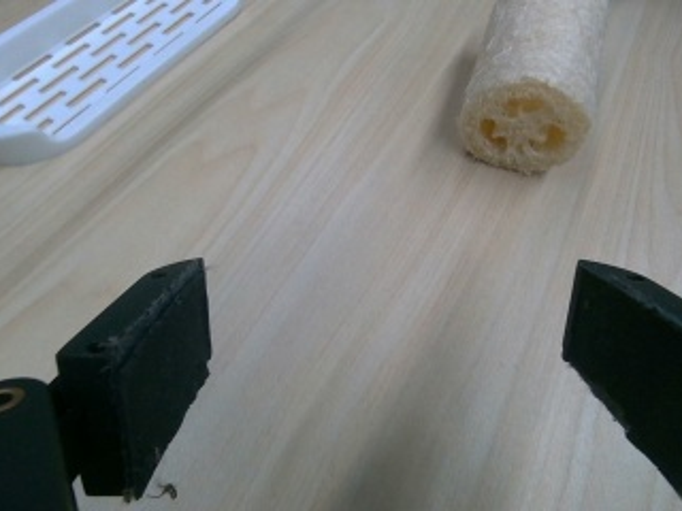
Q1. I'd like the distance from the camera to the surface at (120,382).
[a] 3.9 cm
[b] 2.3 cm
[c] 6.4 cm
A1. [c] 6.4 cm

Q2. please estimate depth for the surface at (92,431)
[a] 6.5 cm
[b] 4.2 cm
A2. [a] 6.5 cm

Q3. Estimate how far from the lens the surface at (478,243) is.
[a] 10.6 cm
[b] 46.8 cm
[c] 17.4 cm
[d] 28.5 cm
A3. [c] 17.4 cm

